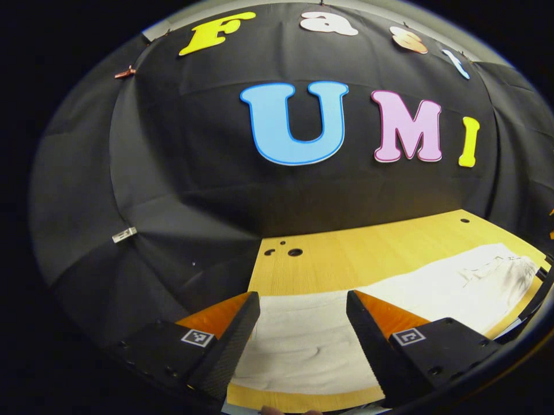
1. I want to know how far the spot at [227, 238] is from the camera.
66.7 cm
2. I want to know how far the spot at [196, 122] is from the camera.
47.5 cm
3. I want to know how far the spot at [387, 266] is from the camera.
43.7 cm
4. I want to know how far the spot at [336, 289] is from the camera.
40.4 cm
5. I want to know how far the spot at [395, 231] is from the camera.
60.1 cm
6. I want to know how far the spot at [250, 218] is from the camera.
63.7 cm
